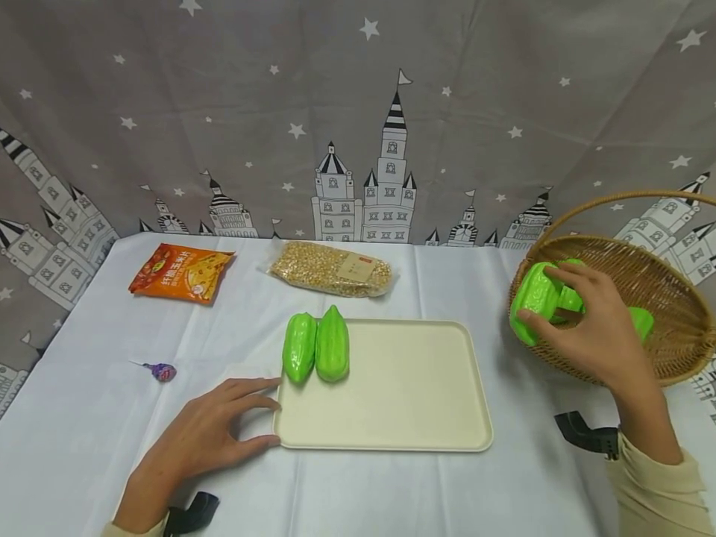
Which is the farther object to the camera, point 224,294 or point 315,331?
point 224,294

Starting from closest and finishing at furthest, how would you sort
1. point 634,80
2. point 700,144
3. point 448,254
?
point 634,80, point 700,144, point 448,254

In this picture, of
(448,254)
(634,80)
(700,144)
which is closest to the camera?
(634,80)

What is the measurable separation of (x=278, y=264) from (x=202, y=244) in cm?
17.4

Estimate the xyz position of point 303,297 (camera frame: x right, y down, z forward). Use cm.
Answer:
(-9.7, 5.7, 63.4)

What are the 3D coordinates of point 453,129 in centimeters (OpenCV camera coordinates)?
(14.6, -23.6, 55.6)

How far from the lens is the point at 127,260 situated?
2.168 feet

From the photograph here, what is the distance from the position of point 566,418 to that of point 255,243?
57.3cm

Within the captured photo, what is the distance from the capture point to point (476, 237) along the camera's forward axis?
28.47 inches

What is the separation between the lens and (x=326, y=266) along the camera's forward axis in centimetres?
64.4

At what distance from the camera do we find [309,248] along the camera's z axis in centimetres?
67.5

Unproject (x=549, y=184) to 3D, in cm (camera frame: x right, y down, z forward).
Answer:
(31.8, -15.5, 61.0)

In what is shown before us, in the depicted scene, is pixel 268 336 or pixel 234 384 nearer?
pixel 234 384

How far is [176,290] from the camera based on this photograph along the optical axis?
60.4 centimetres

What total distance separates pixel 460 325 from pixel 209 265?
1.497 feet

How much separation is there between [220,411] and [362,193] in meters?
0.44

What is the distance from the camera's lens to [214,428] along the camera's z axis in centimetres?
41.6

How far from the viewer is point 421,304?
2.119 feet

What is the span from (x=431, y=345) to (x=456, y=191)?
302mm

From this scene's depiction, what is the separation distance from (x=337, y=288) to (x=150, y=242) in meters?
0.39

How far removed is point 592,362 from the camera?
374 millimetres

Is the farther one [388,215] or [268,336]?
[388,215]

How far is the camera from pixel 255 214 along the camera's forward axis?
2.242 ft
